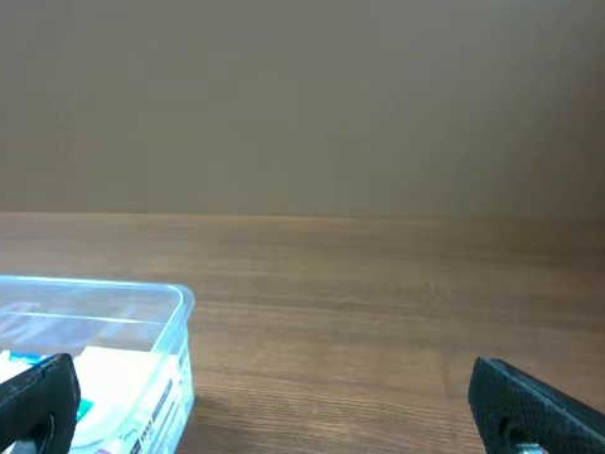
What's the camera's distance to pixel <213, 56>? Round it. Answer: approx. 55 centimetres
What is the depth value of pixel <422, 381>? Round it. Answer: approx. 34 centimetres
Need the farther of pixel <217, 353> and pixel <143, 143> from the camera. Answer: pixel <143, 143>
How much distance separates the camera from pixel <347, 336>? Round it. Answer: approx. 39 centimetres
how far away is pixel <461, 114> from the camera in this shot
Round it. Answer: approx. 55 centimetres
